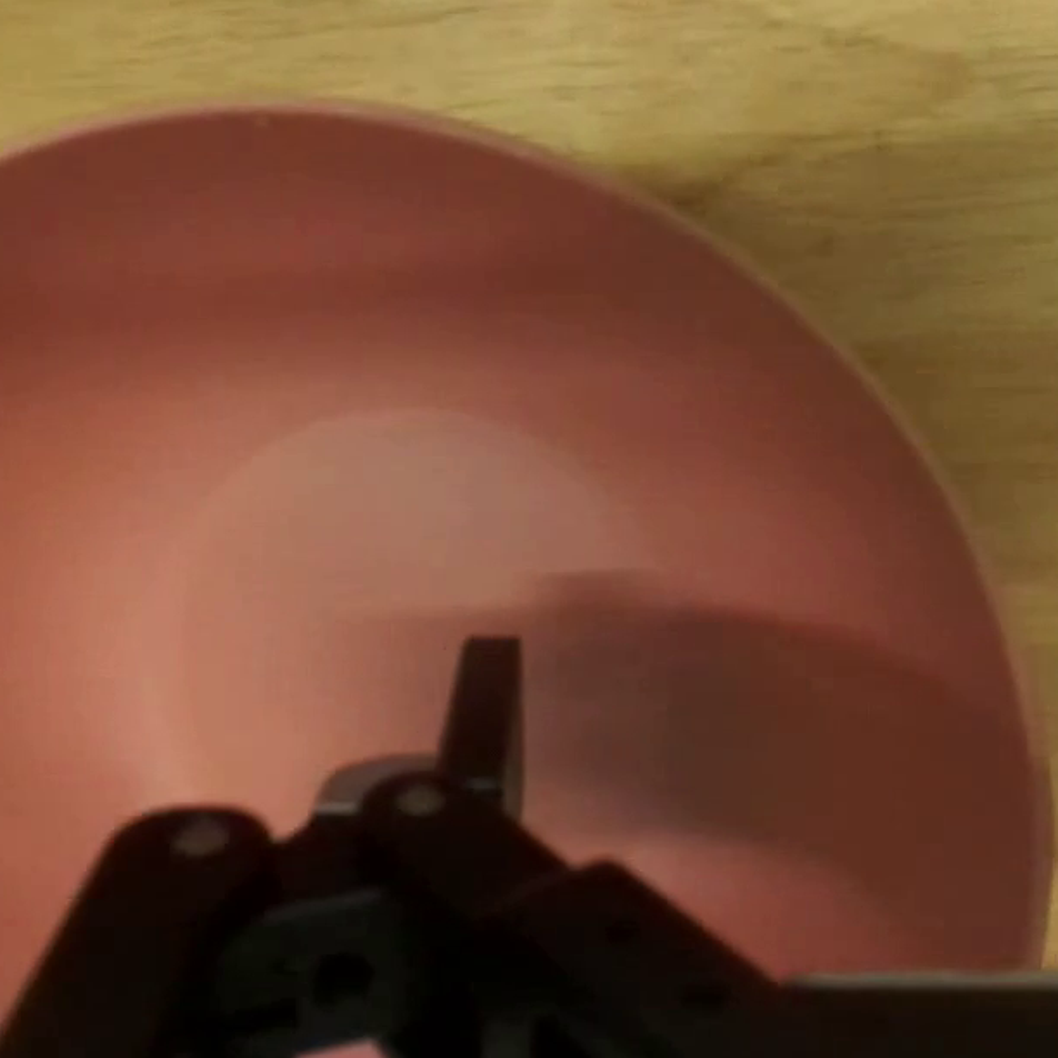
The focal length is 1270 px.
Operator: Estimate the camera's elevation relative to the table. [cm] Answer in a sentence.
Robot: It's 20 cm up.
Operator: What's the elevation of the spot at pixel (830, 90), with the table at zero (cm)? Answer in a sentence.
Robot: Its height is 0 cm.
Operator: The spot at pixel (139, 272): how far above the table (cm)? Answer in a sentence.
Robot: It's 3 cm up.
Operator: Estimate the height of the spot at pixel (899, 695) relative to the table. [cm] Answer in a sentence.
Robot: Its height is 3 cm.
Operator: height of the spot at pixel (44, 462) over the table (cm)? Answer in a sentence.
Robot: Its height is 2 cm.
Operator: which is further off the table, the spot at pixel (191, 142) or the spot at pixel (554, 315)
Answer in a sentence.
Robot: It's the spot at pixel (191, 142).
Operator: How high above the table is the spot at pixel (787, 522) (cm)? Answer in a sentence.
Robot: Its height is 2 cm.
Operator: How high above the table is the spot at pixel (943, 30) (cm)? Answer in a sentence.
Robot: Its height is 0 cm.
